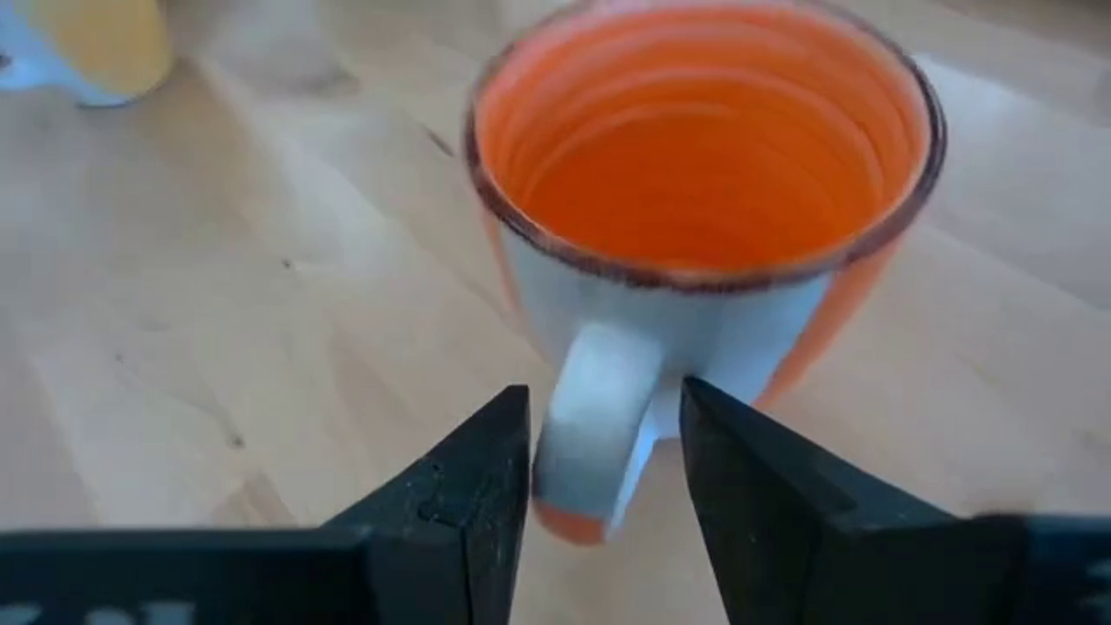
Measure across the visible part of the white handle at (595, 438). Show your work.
Physical size: about 3.3 cm
Endpoints: (568, 513), (634, 332)
Size in the image = sqrt((634 - 568)^2 + (513 - 332)^2) = 193 px
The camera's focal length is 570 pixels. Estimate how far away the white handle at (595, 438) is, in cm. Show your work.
Depth = focal length * physical size / size in the image = 570 * 3.3 / 193 = 9.7 cm
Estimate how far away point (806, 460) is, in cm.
7.2
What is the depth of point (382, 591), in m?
0.04
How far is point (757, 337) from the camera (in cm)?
9.8
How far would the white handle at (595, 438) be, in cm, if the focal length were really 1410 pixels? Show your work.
Depth = focal length * physical size / size in the image = 1410 * 3.3 / 193 = 24.1 cm
